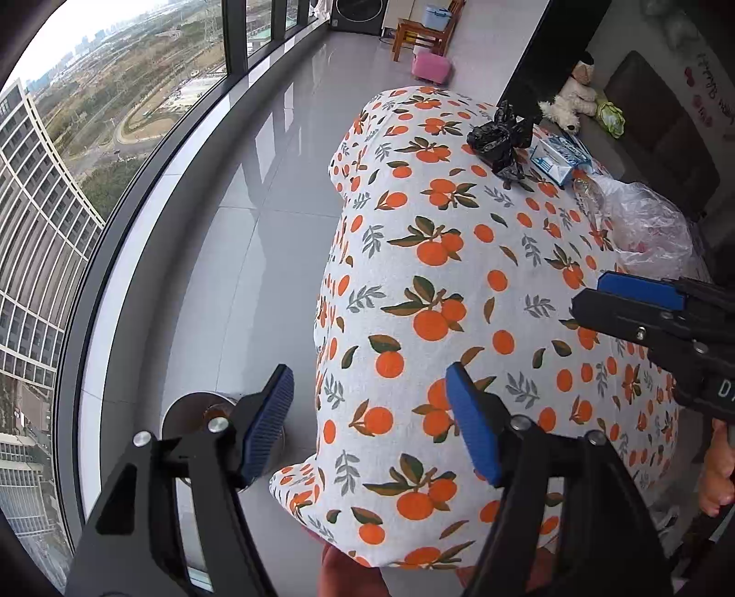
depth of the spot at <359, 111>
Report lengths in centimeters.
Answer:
~134.2 cm
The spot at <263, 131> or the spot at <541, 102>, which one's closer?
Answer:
the spot at <541, 102>
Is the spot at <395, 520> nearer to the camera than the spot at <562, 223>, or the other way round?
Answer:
the spot at <395, 520>
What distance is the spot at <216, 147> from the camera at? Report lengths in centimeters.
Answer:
~93.9 cm
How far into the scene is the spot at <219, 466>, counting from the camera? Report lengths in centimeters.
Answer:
~5.7 cm
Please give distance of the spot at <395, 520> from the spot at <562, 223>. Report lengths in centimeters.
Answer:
~35.6 cm
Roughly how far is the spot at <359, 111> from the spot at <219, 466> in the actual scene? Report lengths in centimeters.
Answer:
~169.7 cm
